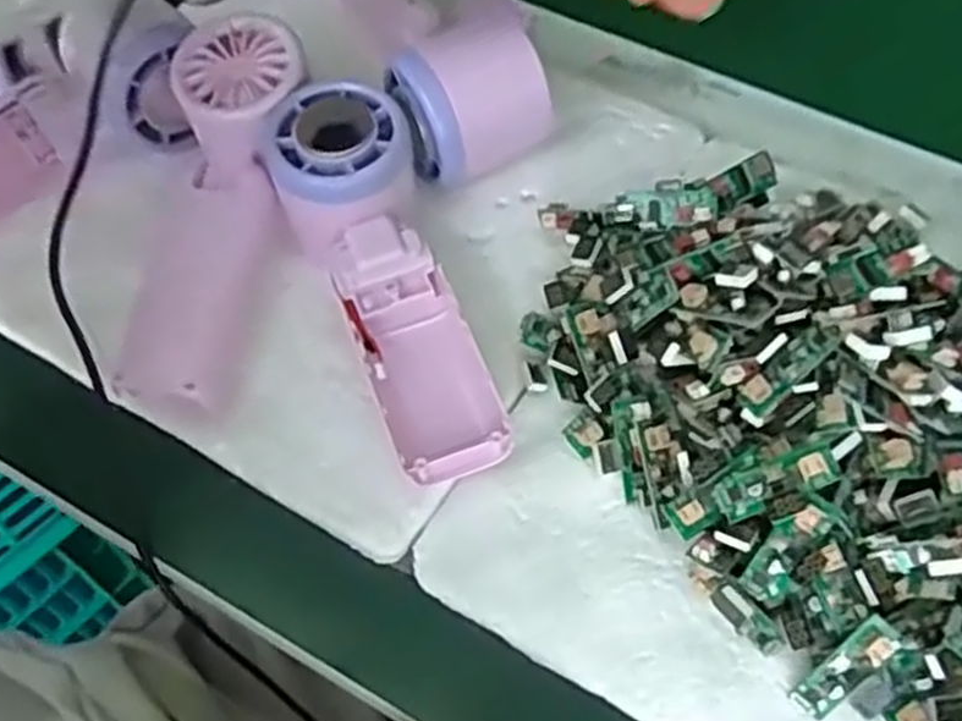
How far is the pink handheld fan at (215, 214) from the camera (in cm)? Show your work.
Edges: (248, 14), (179, 408)
Physical span ≈ 16.2 cm
Span in the image = √((248 − 179)² + (408 − 14)²) = 400 px
Focal length ≈ 960 px
Depth = focal length × physical span / span in the image = 960 × 16.2 / 400 = 38.9 cm
